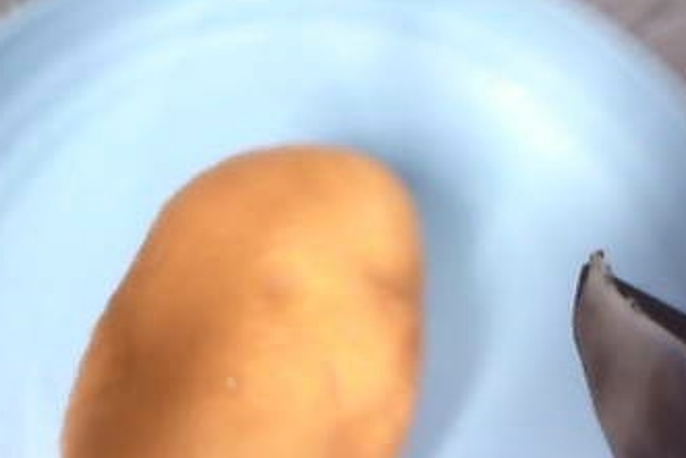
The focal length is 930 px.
Q: what sideways move puts the gripper in line with the plate at <548, 135>? Round it.
A: Right 3 in
Q: how far is the potato at <258, 361> away from the gripper tips
Round it.
A: 1 in
Q: What is the forward (approach-axis) distance from the jaw tips to the plate at <548, 135>? Round it.
A: 3 in
